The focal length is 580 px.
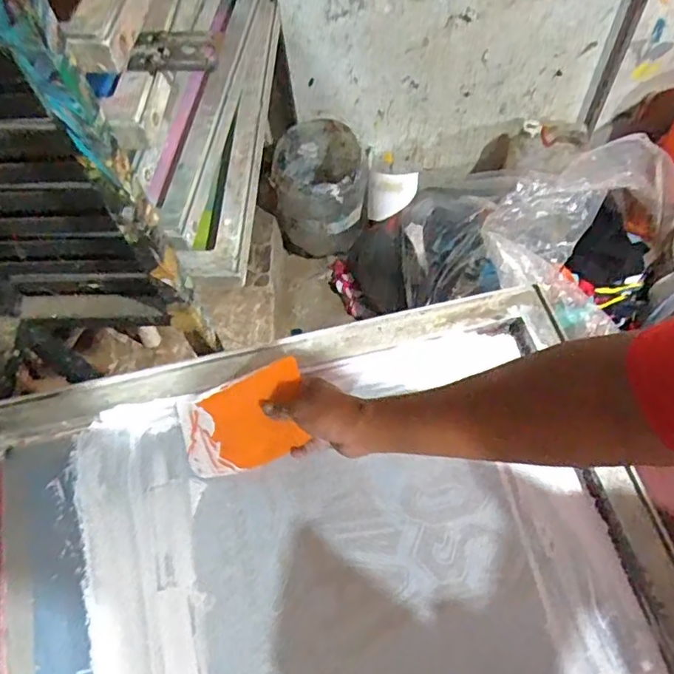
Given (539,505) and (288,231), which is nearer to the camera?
(539,505)

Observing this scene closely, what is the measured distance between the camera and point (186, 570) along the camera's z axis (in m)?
0.560

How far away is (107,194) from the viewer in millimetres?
495

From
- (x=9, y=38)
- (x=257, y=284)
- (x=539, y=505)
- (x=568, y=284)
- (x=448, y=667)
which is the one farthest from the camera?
(x=257, y=284)

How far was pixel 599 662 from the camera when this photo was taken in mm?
536

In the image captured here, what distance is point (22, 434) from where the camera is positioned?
60.2 cm

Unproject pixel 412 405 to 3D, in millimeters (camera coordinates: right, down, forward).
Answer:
(65, 59, 496)

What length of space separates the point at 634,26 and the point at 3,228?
1.215 metres

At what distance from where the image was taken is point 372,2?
46.85 inches

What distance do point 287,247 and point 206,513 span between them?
1.068 m

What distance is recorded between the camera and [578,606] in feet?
1.828

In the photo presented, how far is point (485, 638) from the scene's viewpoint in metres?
0.544

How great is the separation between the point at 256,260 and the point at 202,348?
0.713 meters

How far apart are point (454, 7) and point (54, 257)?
3.192ft

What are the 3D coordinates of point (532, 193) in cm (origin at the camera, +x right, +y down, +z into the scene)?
(35.8, -26.2, 105.3)

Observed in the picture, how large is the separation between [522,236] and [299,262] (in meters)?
0.642

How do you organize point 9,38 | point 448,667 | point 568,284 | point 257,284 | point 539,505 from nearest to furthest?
point 9,38, point 448,667, point 539,505, point 568,284, point 257,284

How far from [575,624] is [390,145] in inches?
49.72

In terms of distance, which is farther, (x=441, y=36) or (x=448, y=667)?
(x=441, y=36)

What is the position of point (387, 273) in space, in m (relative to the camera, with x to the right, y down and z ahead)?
(0.114, -0.143, 1.291)

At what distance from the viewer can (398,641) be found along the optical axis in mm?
540

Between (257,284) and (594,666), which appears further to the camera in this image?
(257,284)

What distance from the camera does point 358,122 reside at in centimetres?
147.1
